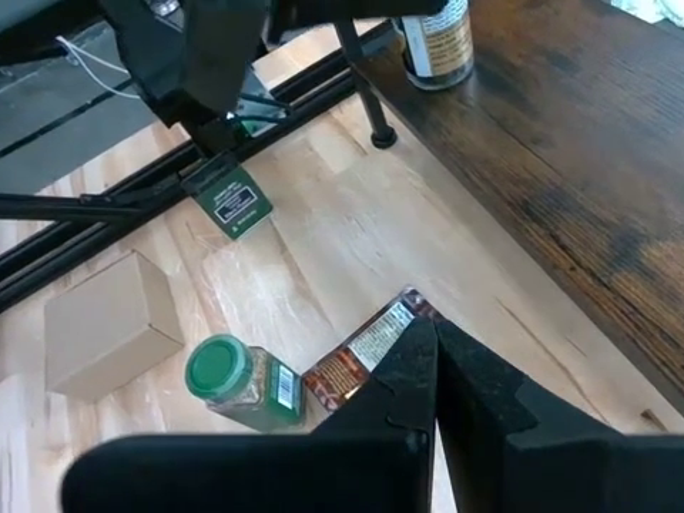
<question>By how much does the camera's distance to the point at (550, 117) exceed its distance to the point at (301, 442)? Report lengths in centimetres.</question>
<answer>Approx. 28.7 cm</answer>
<question>What's farther from the viewpoint: the point at (656, 247) or the point at (459, 362)?</question>
<answer>The point at (656, 247)</answer>
<question>Estimate the distance from the camera to the point at (391, 451). Report lengths in centimetres.</question>
<answer>Approx. 3.3 cm</answer>
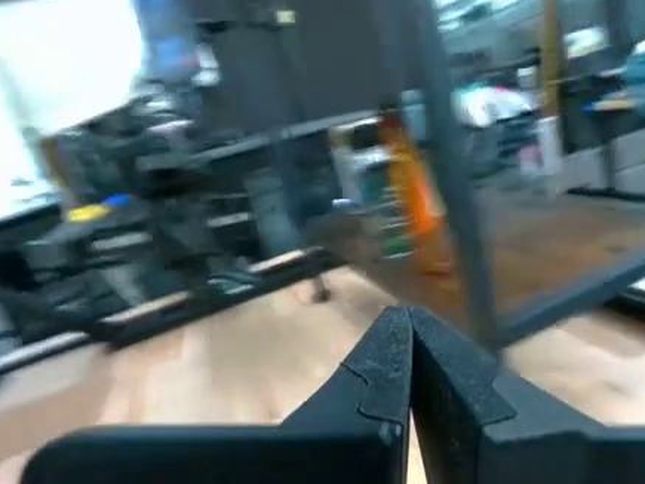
<question>By how much does the camera's distance to the point at (58, 31) exceed its distance to the point at (405, 368)? Report lengths in centimetres.</question>
<answer>Approx. 299.2 cm</answer>
<question>What's farther from the viewpoint: the point at (14, 137) or the point at (590, 213)?</question>
<answer>The point at (14, 137)</answer>
<question>Estimate the distance from the camera to the point at (257, 250). Report lengths in centimetres.</question>
<answer>Approx. 121.0 cm</answer>
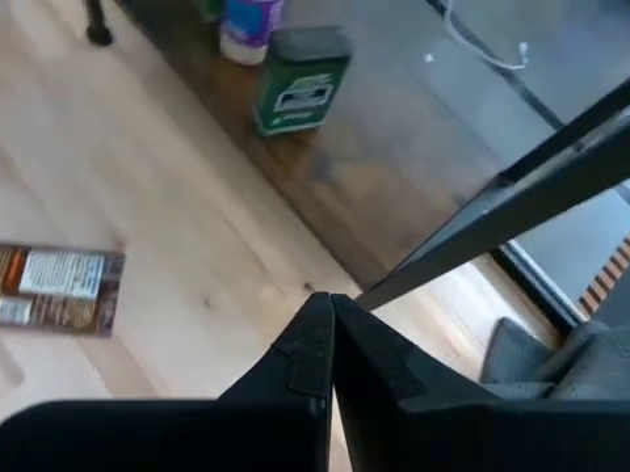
<question>By how much does the camera's distance to the point at (484, 138) exceed its distance to the point at (29, 248)? Report lengths in centimetres.</question>
<answer>Approx. 6.1 cm</answer>
<question>What's farther from the viewpoint: the point at (150, 197) or the point at (36, 329)?</question>
<answer>The point at (150, 197)</answer>
<question>Estimate the distance from the camera to the point at (264, 211). Report lengths in centimetres.</question>
<answer>Approx. 45.2 cm</answer>
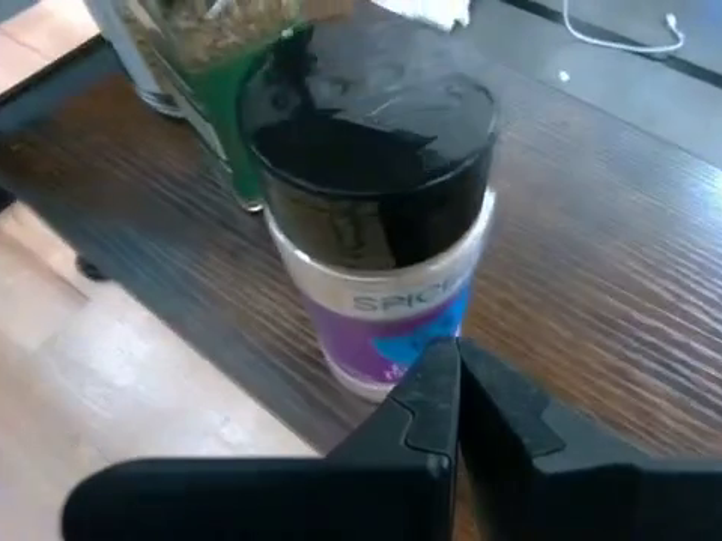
<question>What's farther from the viewpoint: the point at (548, 302) or the point at (273, 441)?</question>
<answer>The point at (273, 441)</answer>
<question>Estimate the distance from the camera to the point at (486, 21). Report lengths in centimetres.</question>
<answer>Approx. 173.7 cm</answer>
